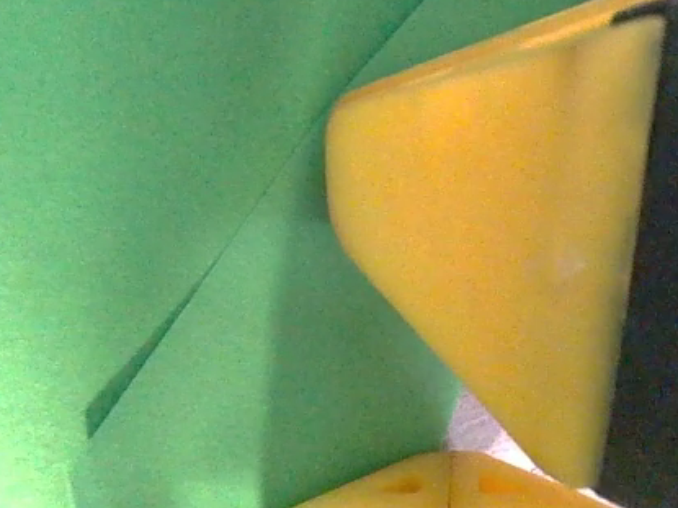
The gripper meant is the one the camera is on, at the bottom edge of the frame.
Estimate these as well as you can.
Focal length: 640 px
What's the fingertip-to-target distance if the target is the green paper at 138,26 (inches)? The gap is 2.8 inches.
